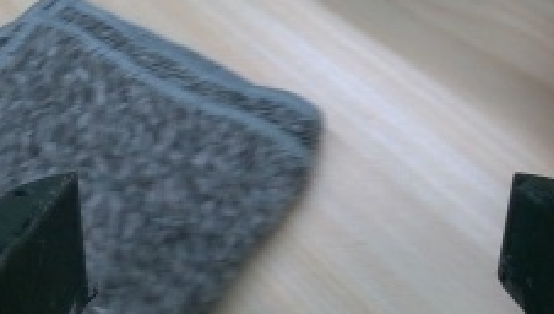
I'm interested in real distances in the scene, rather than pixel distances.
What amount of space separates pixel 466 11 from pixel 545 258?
153mm

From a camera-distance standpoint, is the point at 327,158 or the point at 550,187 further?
the point at 327,158

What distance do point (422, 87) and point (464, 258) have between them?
0.066 m

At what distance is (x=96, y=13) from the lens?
0.218 m

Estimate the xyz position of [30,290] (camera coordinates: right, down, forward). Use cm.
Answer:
(-3.5, 1.9, 7.4)

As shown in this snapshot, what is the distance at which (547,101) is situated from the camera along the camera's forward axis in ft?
0.637

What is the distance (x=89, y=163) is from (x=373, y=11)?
12.7 cm

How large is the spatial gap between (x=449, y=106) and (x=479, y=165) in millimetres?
25

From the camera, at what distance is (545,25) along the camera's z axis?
21.0 centimetres

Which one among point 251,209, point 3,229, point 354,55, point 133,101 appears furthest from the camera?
point 354,55

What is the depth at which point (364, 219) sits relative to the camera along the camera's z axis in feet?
0.582

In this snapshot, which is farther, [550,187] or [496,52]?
[496,52]

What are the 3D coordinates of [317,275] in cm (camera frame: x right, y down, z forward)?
(1.3, 3.8, 16.9)

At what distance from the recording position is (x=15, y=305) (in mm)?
69

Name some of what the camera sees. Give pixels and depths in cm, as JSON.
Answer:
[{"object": "grey cloth", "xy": [91, 202], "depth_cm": 16.2}]

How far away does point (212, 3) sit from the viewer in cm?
22.7

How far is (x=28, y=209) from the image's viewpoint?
79 mm

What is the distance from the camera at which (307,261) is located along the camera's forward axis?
0.172m
